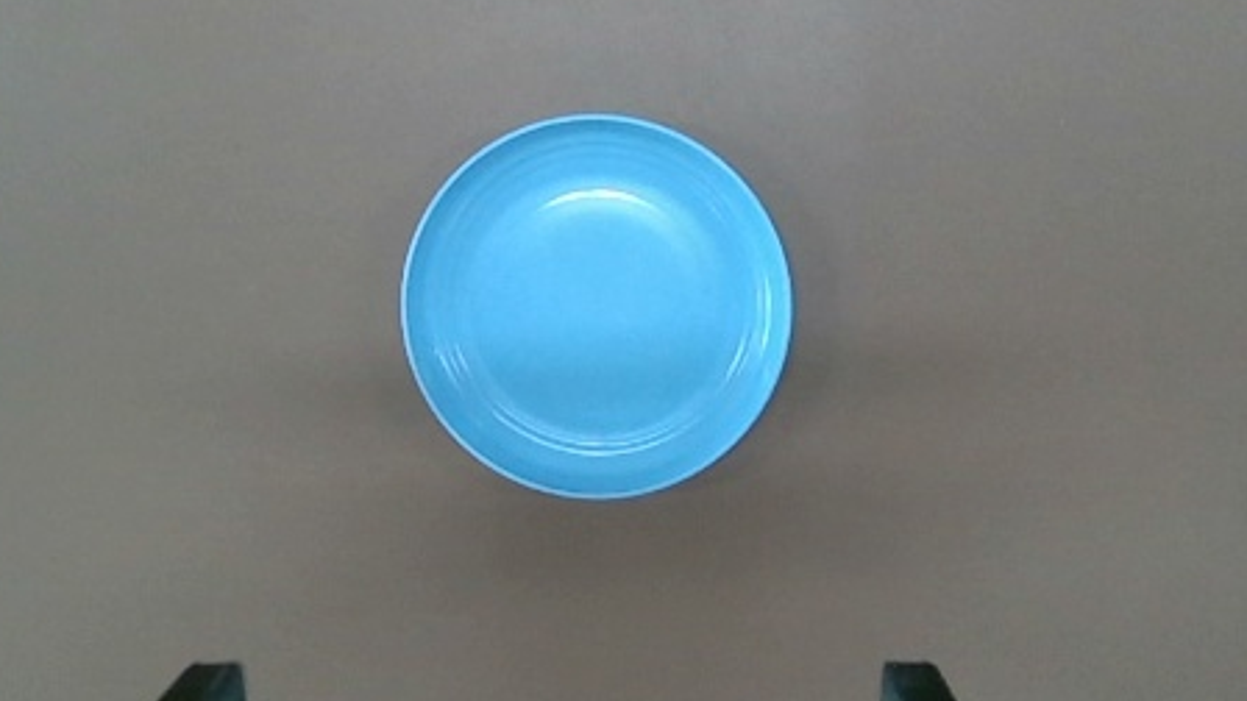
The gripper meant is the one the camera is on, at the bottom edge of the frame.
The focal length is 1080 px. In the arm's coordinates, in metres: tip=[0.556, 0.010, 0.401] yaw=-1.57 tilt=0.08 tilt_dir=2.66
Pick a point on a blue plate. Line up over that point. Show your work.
Blue plate: at (599, 293)
Where the gripper would land: (645, 274)
Error right in the picture ≈ -0.023 m
Error up in the picture ≈ -0.010 m
Picture right, in the arm's axes = (cos(yaw), sin(yaw)) = (cos(-1.57), sin(-1.57)) = (0.001, -1.000)
Picture up, in the arm's axes = (-sin(yaw), cos(yaw)) = (1.000, 0.001)
Move = error right × picture right + error up × picture up = -0.023 × (0.001, -1.000) + (-0.010) × (1.000, 0.001) = (-0.010, 0.023) m
Goal = tip + move = (0.556, 0.010) + (-0.010, 0.023) = (0.546, 0.033) m
Length of the move = √((-0.010)² + 0.023²) = 0.025 m
Lined up to begin with (within 0.02 m)? 0.025 ≥ 0.02, so no
